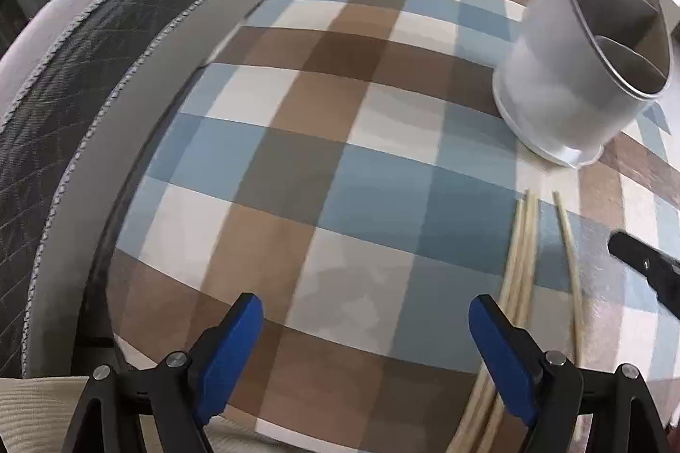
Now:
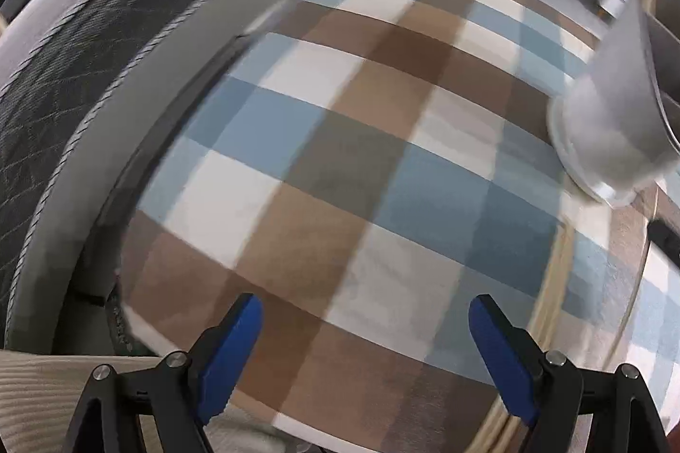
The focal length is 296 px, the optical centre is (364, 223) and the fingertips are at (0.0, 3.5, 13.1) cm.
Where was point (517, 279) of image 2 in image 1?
[479, 260]
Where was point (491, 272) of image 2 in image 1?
[448, 257]
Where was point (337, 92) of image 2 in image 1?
[277, 109]
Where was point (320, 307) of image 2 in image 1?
[282, 314]
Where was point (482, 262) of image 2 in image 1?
[437, 249]
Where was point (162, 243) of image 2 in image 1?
[140, 276]
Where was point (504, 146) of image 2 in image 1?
[448, 128]
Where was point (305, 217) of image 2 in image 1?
[258, 232]
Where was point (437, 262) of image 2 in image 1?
[388, 255]
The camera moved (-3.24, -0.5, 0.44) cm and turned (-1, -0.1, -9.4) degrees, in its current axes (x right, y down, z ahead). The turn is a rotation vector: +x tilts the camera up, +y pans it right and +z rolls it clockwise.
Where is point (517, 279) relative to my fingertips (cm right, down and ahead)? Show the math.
In image 1: (479, 260)
Lens distortion: too large to triangulate
Depth by eye ≈ 17.4 cm
Right of the camera ≈ 10.1 cm
Down from the camera ≈ 3.7 cm
From the fingertips = (right, down, depth) − fingertips = (10.1, 3.7, 17.4) − (0.0, 3.5, 13.1) = (10.1, 0.2, 4.3) cm
Is that point where the fingertips would close? no
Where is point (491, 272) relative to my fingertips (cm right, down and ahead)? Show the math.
In image 1: (448, 257)
Lens distortion: too large to triangulate
Depth by eye ≈ 17.4 cm
Right of the camera ≈ 8.1 cm
Down from the camera ≈ 3.1 cm
From the fingertips = (right, down, depth) − fingertips = (8.1, 3.1, 17.4) − (0.0, 3.5, 13.1) = (8.1, -0.4, 4.3) cm
Is that point where the fingertips would close? no
